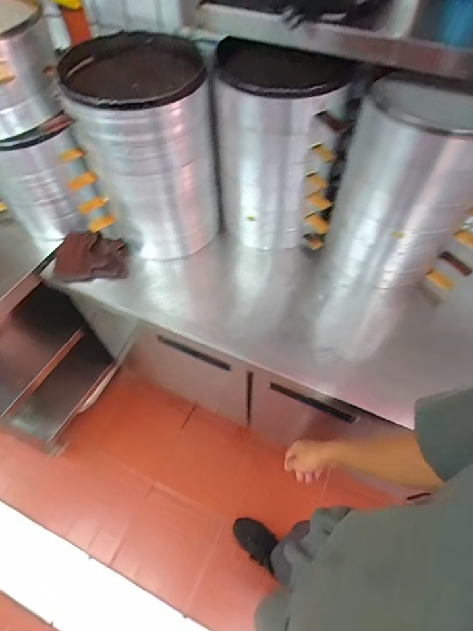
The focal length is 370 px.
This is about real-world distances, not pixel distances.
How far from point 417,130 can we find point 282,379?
20.64 inches

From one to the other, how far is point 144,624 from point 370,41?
5.330 ft

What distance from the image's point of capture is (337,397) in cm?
76.7

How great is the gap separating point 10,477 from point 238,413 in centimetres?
97.0

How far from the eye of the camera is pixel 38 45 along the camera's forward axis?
72.6 centimetres

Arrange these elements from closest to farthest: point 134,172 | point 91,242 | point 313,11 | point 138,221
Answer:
1. point 313,11
2. point 134,172
3. point 138,221
4. point 91,242

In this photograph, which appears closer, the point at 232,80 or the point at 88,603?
the point at 232,80

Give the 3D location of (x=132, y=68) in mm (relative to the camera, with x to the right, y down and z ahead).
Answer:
(-211, -503, 748)

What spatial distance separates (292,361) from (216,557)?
0.899m

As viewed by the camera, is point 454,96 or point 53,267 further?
point 53,267

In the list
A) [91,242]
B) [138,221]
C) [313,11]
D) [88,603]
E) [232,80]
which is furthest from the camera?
[88,603]

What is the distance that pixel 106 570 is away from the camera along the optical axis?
49.96 inches

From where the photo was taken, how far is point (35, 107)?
0.791m

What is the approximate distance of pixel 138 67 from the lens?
74.5 centimetres

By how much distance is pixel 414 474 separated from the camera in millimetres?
484

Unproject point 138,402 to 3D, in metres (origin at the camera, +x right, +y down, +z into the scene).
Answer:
(-0.415, 0.367, 1.547)

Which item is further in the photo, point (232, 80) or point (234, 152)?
point (234, 152)

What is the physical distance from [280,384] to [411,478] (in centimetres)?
40.1

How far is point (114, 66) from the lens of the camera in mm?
754

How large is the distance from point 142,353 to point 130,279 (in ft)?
1.200

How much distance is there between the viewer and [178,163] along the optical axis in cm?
79.2

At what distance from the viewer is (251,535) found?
1280 millimetres

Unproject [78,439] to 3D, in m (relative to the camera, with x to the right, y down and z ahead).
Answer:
(-0.642, 0.503, 1.490)
